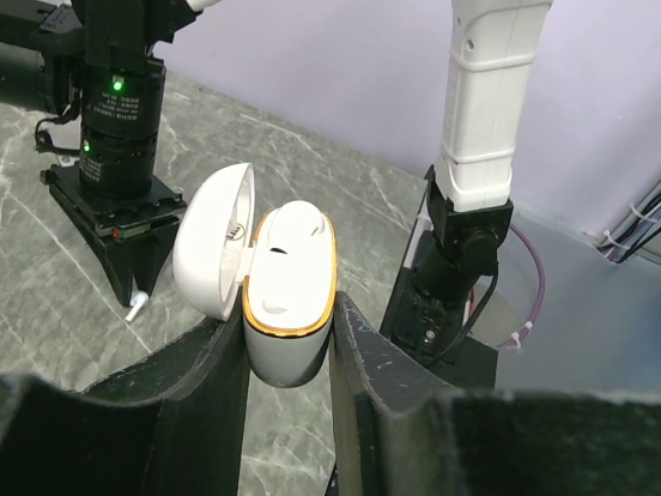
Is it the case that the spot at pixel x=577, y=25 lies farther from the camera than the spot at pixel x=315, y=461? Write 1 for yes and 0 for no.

1

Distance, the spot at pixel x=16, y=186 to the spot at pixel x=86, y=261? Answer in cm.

roughly 13.6 centimetres

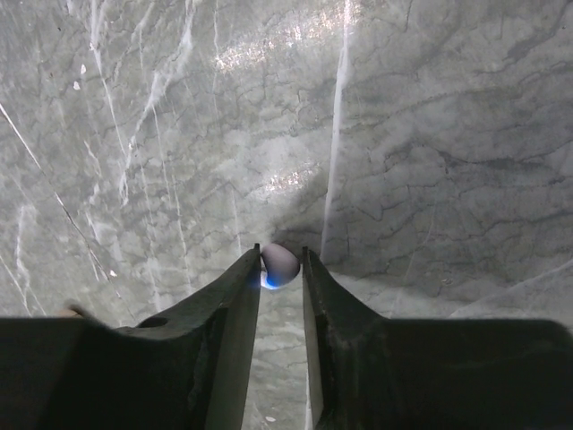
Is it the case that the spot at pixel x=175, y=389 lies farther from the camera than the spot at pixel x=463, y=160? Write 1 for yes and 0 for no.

0

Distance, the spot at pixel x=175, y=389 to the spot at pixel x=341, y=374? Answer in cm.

roughly 2.7 centimetres

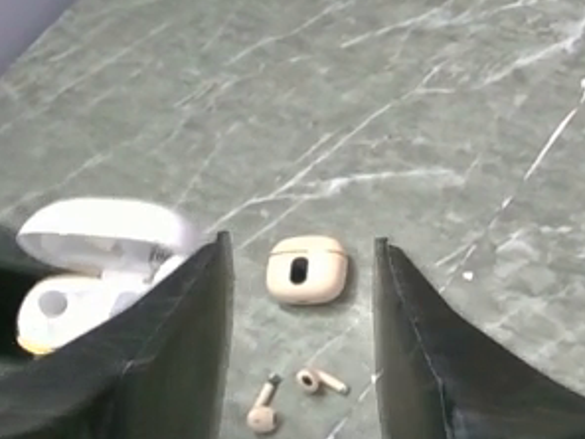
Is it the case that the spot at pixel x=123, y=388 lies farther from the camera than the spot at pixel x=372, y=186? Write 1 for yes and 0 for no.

0

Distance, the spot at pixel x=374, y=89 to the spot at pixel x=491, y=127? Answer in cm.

roughly 9.9 centimetres

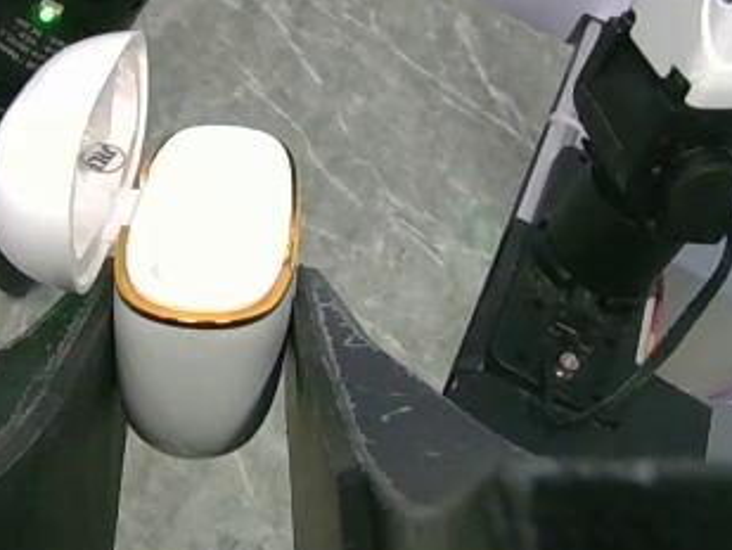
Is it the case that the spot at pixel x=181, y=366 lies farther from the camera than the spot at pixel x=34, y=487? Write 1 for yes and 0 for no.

1

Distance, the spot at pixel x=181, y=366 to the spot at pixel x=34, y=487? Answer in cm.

roughly 3.6 centimetres

